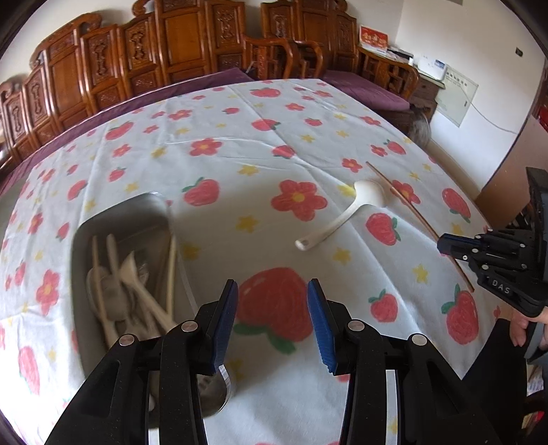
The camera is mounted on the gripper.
Is it the case that the chopstick at (419, 217) lies farther from the camera than the strawberry-and-flower tablecloth at (273, 132)? Answer: No
Is it the case that the white ceramic spoon at (344, 215) lies farther from the camera than the metal tray at (97, 223)? Answer: Yes
Is it the case that pixel (279, 271) lies farther from the camera than pixel (208, 160)? Answer: No
Is it the case that pixel (272, 220) lies farther from the camera than pixel (367, 179)? Answer: No
Is it the case that pixel (229, 53) lies farther from the camera than pixel (241, 390)? Answer: Yes
Let me know the depth of pixel (285, 411). (in centimeters) Roughly is fine. Tell me briefly. Answer: The image puts pixel (285, 411) at a depth of 13 centimetres.
